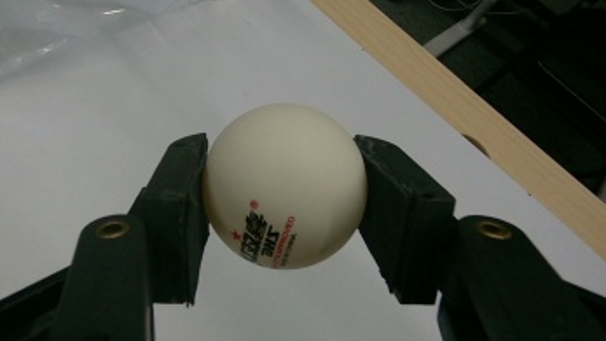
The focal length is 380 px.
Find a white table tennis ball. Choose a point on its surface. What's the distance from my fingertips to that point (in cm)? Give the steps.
Where the fingertips would meet: at (279, 165), depth ≈ 11.2 cm
White table tennis ball: at (283, 173), depth ≈ 7.5 cm
Forward = object depth − fingertip depth = 7.5 − 11.2 = -3.7 cm
Right of the fingertips ≈ -0.2 cm
Down from the fingertips ≈ 0.0 cm
Distance = √(forward² + right² + down²) = √((-3.7)² + (-0.2)² + 0.0²) = 3.7 cm
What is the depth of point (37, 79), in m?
0.287
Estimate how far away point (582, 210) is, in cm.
36.4
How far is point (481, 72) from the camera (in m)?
1.412
